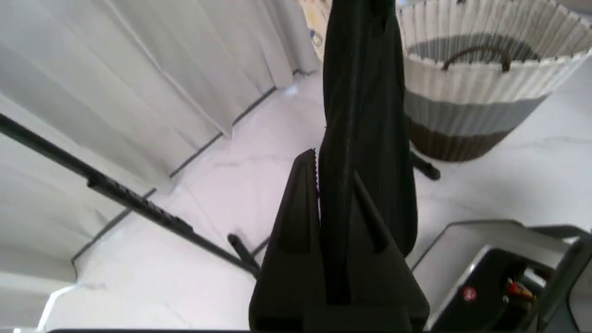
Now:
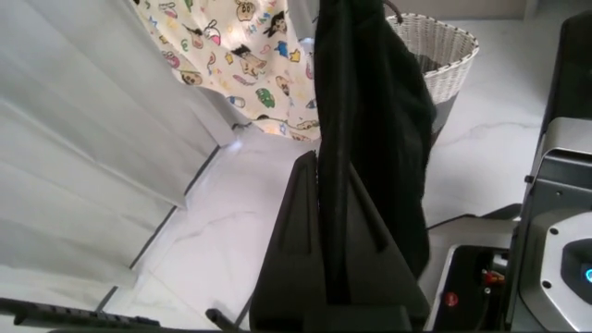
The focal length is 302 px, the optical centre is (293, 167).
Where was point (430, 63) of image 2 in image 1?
[530, 53]
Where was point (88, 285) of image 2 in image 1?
[133, 179]
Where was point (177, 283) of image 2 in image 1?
[207, 203]
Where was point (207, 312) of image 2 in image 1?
[229, 236]
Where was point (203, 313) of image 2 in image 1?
[225, 235]
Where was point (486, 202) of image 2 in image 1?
[535, 214]
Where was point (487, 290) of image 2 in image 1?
[505, 299]
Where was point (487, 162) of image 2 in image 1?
[551, 177]
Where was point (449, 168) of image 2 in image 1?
[502, 172]
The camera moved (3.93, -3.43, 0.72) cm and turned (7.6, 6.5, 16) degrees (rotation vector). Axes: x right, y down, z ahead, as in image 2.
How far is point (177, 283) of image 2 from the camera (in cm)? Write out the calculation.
Same point in image 1: (207, 203)
Lens distortion: small
With the camera's turn undone = (207, 203) rotated by (-7.6, -6.5, -16) degrees = (186, 275)
Parallax in x = 186 − 177 = 9 px, too small to triangulate
Estimated depth ≈ 125.6 cm
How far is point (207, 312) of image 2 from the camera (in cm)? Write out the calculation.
Same point in image 1: (229, 236)
Lens distortion: small
With the camera's turn undone = (229, 236) rotated by (-7.6, -6.5, -16) degrees = (218, 303)
Parallax in x = 218 − 207 = 11 px
Pixels from centre = 218 − 293 = -75 px
Depth = (focal length × move right − pixels from centre × move ahead) / parallax = (302 × 3.93 − (-75) × 0.72) / 11 = (1186.86 − (-54)) / 11 = 1240.86 / 11 = 112.8 cm
